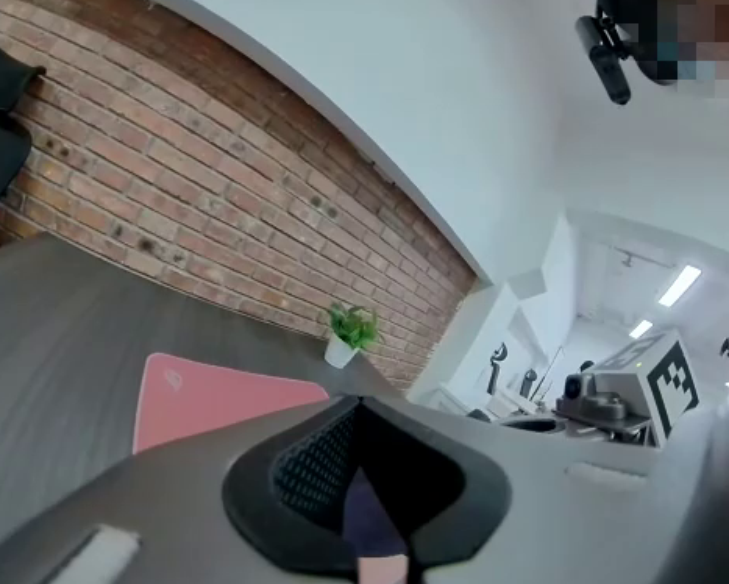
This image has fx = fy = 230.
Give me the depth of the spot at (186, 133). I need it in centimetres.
45.2 centimetres
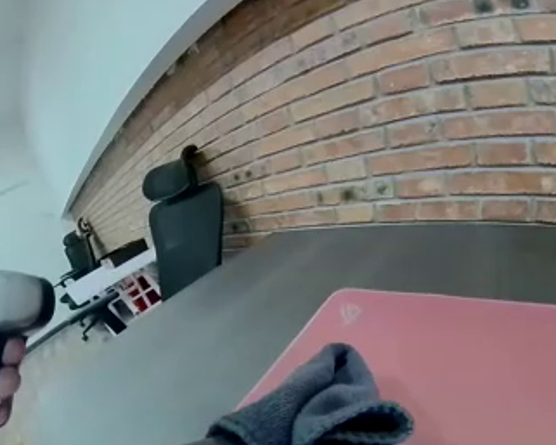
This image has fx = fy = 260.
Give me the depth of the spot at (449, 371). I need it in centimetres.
19.4 centimetres
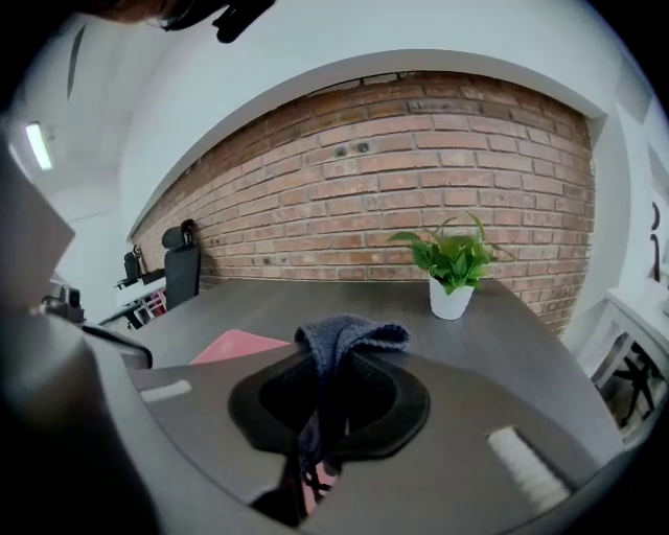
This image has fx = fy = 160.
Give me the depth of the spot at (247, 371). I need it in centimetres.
5.5 centimetres
